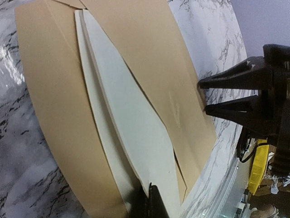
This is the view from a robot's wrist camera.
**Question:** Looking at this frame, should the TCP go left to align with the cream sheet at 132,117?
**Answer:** yep

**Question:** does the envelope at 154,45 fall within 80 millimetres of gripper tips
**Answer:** nope

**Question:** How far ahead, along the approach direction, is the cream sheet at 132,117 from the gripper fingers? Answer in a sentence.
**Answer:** Measured along the approach axis, the fingertips are short of the cream sheet at 132,117 by 30 millimetres.

